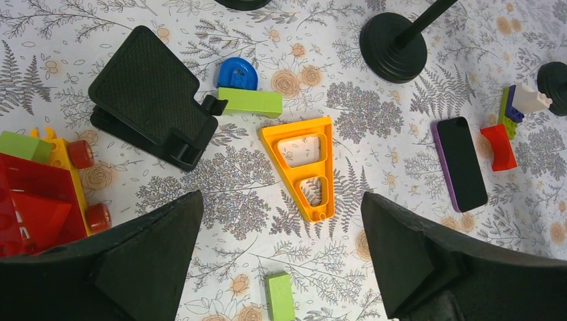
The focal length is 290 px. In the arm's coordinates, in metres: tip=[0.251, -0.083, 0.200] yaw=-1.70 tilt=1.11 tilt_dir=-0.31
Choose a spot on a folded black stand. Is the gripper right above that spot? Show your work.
Folded black stand: pixel (154, 93)
Going straight down, the gripper lands at: (225, 211)
Gap right in the image ~ -0.074 m
Gap up in the image ~ 0.086 m
Image right, in the arm's axes = (cos(yaw), sin(yaw)) = (cos(-1.70), sin(-1.70)) = (-0.129, -0.992)
Image up, in the arm's axes = (-sin(yaw), cos(yaw)) = (0.992, -0.129)
Move = gap right * image right + gap up * image up = -0.074 * (-0.129, -0.992) + 0.086 * (0.992, -0.129) = (0.095, 0.062) m
Target = tip + move = (0.251, -0.083) + (0.095, 0.062) = (0.346, -0.021) m
Distance to move = sqrt(0.095**2 + 0.062**2) = 0.113 m
Lined up (within 0.02 m)? 0.113 >= 0.02, so no
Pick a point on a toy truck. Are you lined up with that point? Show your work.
Toy truck: pixel (40, 194)
Going straight down, the gripper lands at: (225, 211)
Gap right in the image ~ -0.156 m
Gap up in the image ~ 0.010 m
Image right, in the arm's axes = (cos(yaw), sin(yaw)) = (cos(-1.70), sin(-1.70)) = (-0.129, -0.992)
Image up, in the arm's axes = (-sin(yaw), cos(yaw)) = (0.992, -0.129)
Move = gap right * image right + gap up * image up = -0.156 * (-0.129, -0.992) + 0.010 * (0.992, -0.129) = (0.030, 0.153) m
Target = tip + move = (0.251, -0.083) + (0.030, 0.153) = (0.281, 0.070) m
Distance to move = sqrt(0.030**2 + 0.153**2) = 0.156 m
Lined up (within 0.02 m)? 0.156 >= 0.02, so no
